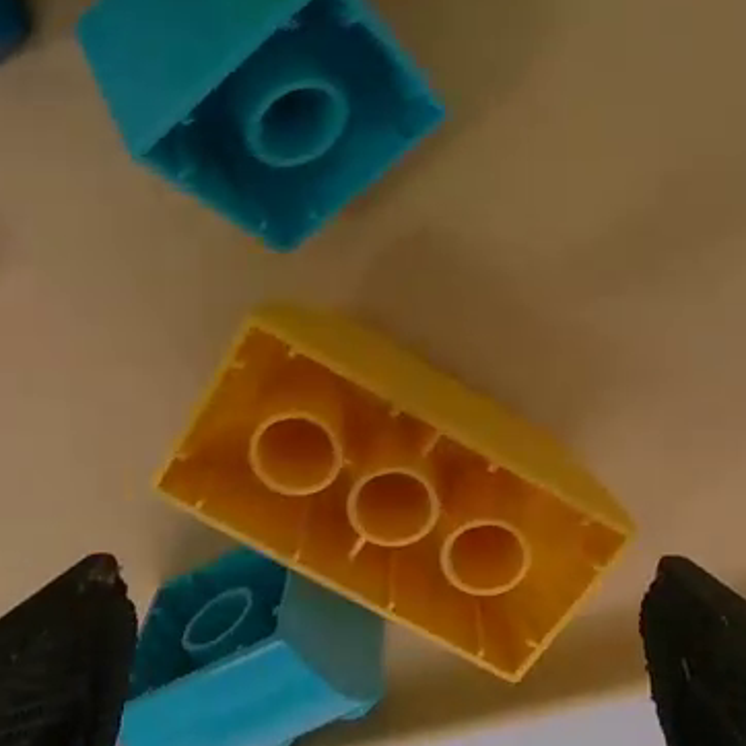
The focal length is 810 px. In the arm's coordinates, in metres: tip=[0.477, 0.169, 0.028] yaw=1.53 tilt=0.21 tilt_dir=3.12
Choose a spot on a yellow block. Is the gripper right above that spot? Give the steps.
Yellow block: pixel (398, 491)
Spot straight below the gripper: (384, 522)
Offset right in the picture: about 0.002 m
Offset up in the picture: about 0.002 m
Picture right, in the arm's axes = (cos(yaw), sin(yaw)) = (cos(1.53), sin(1.53)) = (0.041, 0.999)
Picture up, in the arm's axes = (-sin(yaw), cos(yaw)) = (-0.999, 0.041)
Move = offset right * picture right + offset up * picture up = 0.002 * (0.041, 0.999) + 0.002 * (-0.999, 0.041) = (-0.002, 0.002) m
Goal = tip + move = (0.477, 0.169) + (-0.002, 0.002) = (0.475, 0.171) m
Distance to move = sqrt((-0.002)^2 + 0.002^2) = 0.003 m
Lined up (within 0.02 m)? 0.003 < 0.02, so yes
